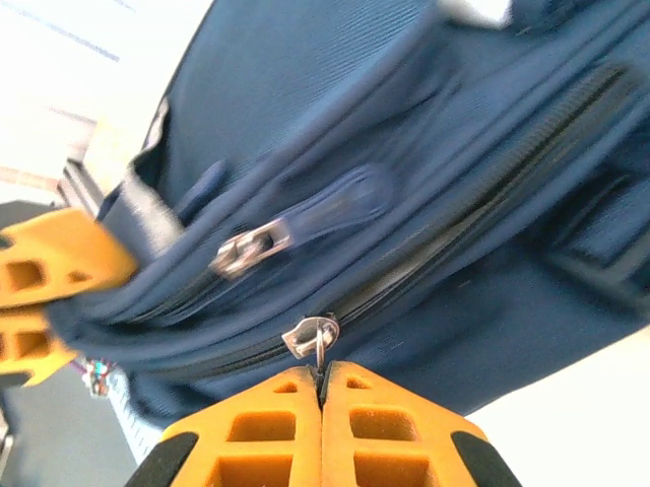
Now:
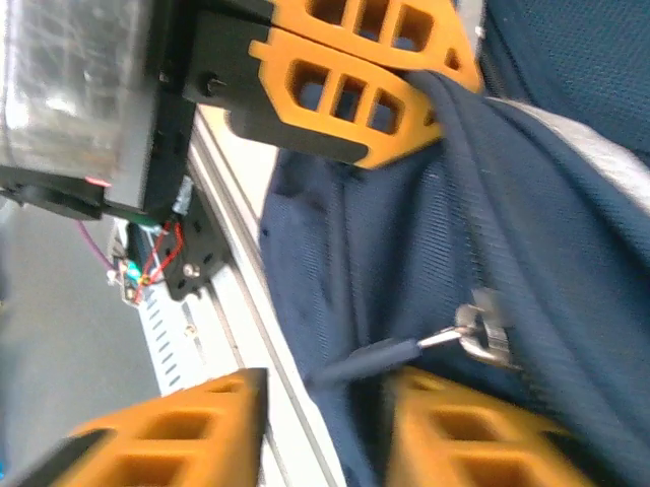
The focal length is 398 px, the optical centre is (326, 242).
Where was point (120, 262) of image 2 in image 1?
[88, 364]
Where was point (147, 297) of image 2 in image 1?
[114, 386]
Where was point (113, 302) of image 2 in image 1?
[92, 402]
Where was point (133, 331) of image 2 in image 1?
[109, 420]
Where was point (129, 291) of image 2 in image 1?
[96, 386]
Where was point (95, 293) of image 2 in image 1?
[79, 399]
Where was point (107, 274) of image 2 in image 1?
[82, 379]
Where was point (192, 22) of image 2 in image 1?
out of view
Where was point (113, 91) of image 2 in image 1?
out of view
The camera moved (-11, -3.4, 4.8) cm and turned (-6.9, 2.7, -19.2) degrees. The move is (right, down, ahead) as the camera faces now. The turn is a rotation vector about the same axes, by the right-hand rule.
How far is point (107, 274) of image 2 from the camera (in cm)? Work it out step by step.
In image 1: (82, 379)
Lens distortion: small
With the camera's turn undone = (82, 379) rotated by (6.9, -2.7, 19.2) degrees = (37, 241)
Disparity in x = 37 - 107 = -70 px
Pixels from centre = 37 - 326 = -289 px
Depth = (focal length * move right - pixels from centre * move ahead) / disparity = (398 * (-11) - (-289) * 4.8) / (-70) = (-4378 - (-1387.2)) / (-70) = -2990.8 / (-70) = 42.7 cm
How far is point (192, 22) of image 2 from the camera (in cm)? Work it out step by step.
In image 1: out of view, so can't triangulate
Depth ~ 7.7 cm
